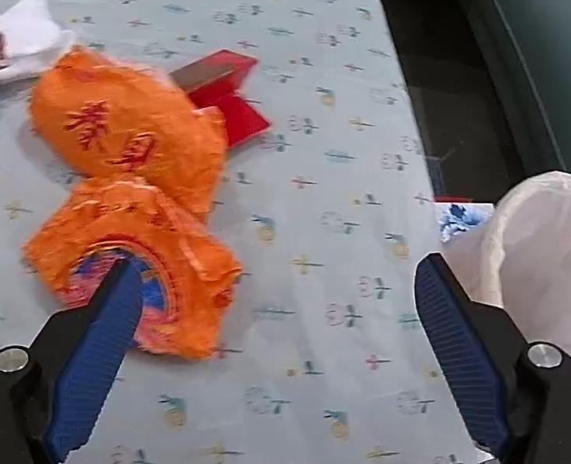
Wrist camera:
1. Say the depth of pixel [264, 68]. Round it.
The depth is 38 centimeters.
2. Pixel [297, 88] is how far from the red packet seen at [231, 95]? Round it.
The distance is about 6 centimeters.
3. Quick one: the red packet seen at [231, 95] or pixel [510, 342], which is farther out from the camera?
The red packet seen at [231, 95] is farther.
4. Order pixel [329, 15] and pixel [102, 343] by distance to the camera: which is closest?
Pixel [102, 343], I think.
